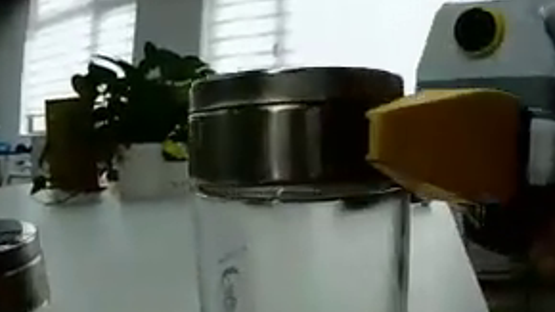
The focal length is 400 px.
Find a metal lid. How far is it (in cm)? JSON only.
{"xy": [266, 131], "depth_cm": 7.3}
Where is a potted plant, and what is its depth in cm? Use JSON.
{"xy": [134, 102], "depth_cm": 84.2}
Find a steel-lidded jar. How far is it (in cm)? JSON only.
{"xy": [301, 222], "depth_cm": 7.5}
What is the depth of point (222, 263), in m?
0.080
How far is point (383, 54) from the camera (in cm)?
229.9
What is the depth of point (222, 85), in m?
0.076
